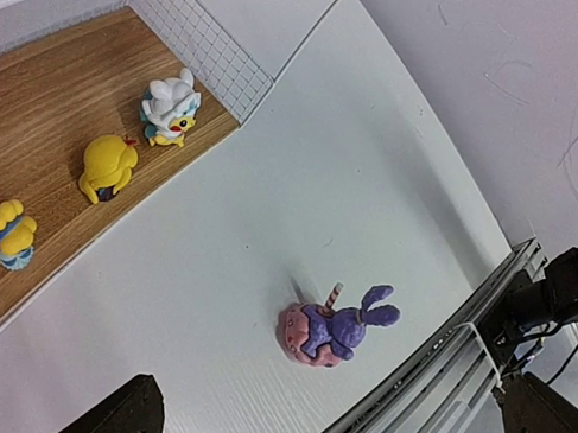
To get to the purple bunny, what vertical direction in the photo does the yellow toy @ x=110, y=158 need to move in?
(a) down
(b) up
(a) down
Select right or left: where is the yellow toy relative to the gripper jaws in the photo?
(a) right
(b) left
(b) left
As the image shows it, is the purple bunny left or right of the yellow toy?
(a) left
(b) right
(b) right
Would the fingertips end up beyond the purple bunny if the gripper moved forward exactly 90 millimetres?
(a) No
(b) Yes
(a) No
